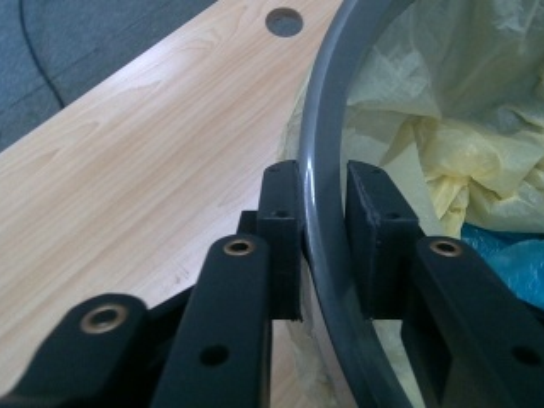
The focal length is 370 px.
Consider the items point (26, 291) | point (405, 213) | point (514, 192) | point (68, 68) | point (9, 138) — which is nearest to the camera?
point (405, 213)

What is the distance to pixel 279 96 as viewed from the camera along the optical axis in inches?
17.17

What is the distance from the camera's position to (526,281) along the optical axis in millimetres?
195

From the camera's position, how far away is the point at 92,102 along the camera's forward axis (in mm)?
435

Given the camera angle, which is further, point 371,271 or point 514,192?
point 514,192

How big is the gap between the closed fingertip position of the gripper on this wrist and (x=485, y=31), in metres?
0.139

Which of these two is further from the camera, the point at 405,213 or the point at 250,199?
the point at 250,199

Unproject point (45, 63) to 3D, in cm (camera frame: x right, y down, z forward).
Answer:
(-70.8, -44.0, 120.0)

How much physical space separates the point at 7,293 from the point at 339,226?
38.8 cm

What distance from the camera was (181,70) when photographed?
448mm

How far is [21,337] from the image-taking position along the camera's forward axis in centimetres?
35.5

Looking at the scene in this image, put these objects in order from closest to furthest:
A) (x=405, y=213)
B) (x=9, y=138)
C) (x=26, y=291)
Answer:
(x=405, y=213)
(x=26, y=291)
(x=9, y=138)

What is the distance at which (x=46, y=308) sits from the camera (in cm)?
36.3

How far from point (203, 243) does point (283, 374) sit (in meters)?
0.148

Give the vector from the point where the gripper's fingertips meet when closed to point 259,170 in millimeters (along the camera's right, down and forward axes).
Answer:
(-32, -43, 294)

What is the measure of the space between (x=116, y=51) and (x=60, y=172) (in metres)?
0.965

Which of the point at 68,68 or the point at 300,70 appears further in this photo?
the point at 68,68

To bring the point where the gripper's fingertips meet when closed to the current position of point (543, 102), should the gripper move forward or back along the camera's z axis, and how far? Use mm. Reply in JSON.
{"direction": "forward", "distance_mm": 92}

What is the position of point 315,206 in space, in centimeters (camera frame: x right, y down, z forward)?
(1.2, 0.1, 10.0)

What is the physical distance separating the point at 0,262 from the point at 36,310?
6.2 cm

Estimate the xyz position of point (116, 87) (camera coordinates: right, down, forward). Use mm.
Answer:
(-180, -136, 441)

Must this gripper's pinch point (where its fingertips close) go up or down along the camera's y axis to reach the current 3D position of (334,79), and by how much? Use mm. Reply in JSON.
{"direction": "up", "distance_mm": 47}

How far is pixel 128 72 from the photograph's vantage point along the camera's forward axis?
1.470 feet

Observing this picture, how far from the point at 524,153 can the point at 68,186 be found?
412 mm

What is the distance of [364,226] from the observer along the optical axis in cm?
8.5

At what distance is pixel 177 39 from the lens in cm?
46.3

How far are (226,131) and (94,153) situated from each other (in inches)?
5.71
